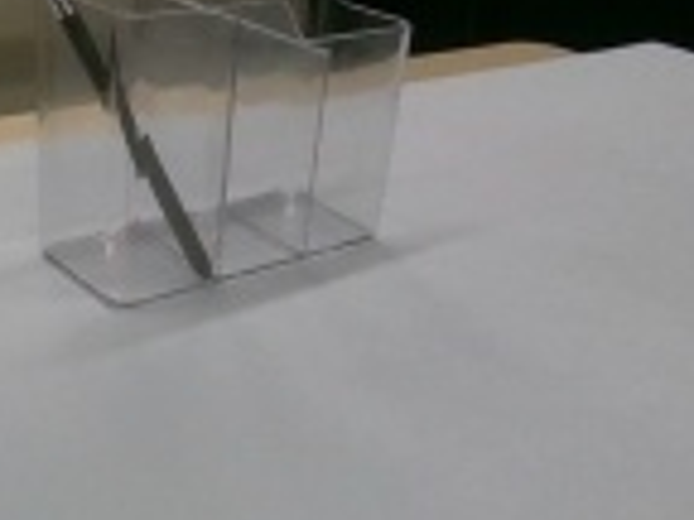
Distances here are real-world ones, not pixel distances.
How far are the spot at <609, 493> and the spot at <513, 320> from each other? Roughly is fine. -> 97 mm
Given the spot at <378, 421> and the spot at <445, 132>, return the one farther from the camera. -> the spot at <445, 132>
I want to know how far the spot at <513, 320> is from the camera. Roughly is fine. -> 381 mm
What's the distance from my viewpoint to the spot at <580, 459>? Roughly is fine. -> 306 mm
